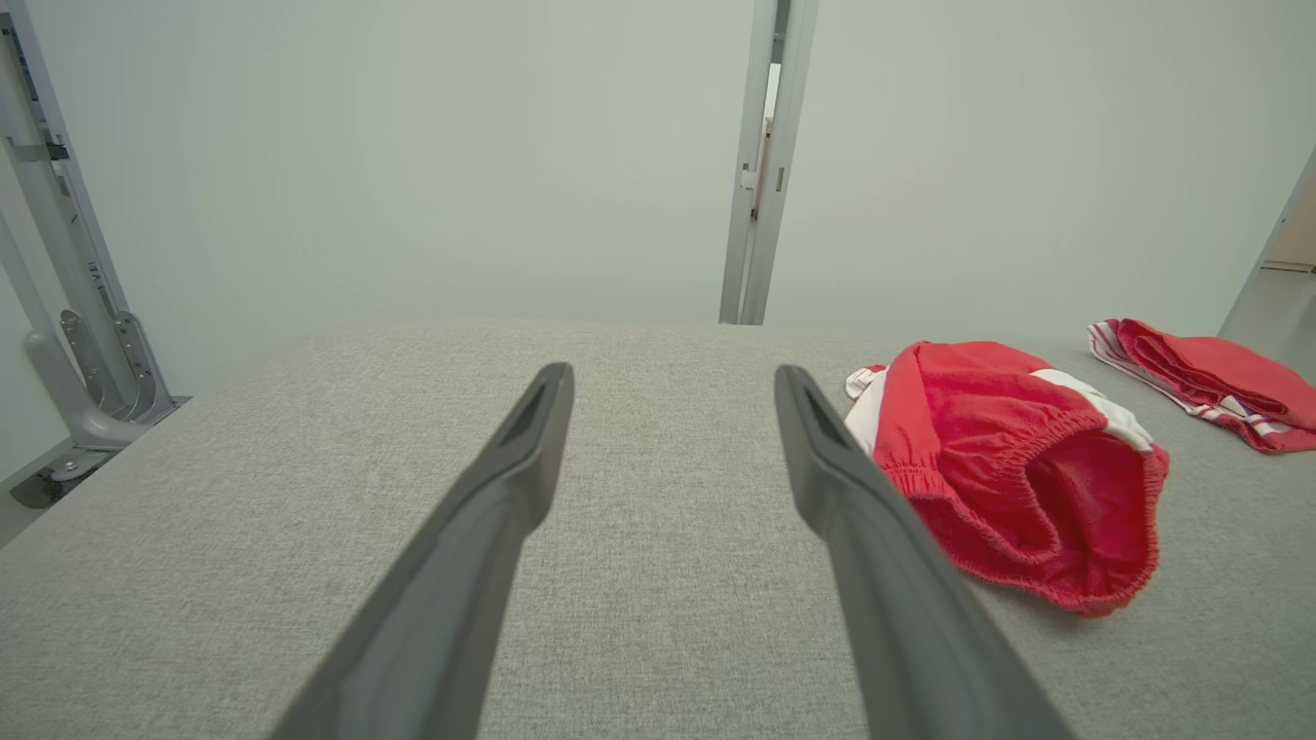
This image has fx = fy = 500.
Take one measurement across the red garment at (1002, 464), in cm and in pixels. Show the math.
True span ≈ 21.2 cm
Edges: (847, 384), (1157, 545)
Apparent span = √((1157 - 847)² + (545 - 384)²) = 349 px
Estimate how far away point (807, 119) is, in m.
0.729
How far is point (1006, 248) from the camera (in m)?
0.836
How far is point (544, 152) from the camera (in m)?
0.736
